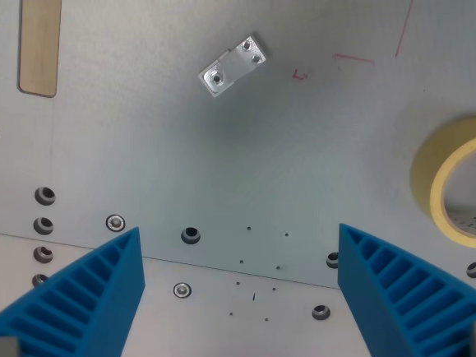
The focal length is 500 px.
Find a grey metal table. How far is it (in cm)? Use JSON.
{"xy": [241, 148], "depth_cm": 43.6}
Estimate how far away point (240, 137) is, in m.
0.432
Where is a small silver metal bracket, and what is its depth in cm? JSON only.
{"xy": [233, 66], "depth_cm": 38.6}
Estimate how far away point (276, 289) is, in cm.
49.2
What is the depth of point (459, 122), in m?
0.424
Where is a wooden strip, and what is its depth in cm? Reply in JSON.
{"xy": [39, 45], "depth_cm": 40.1}
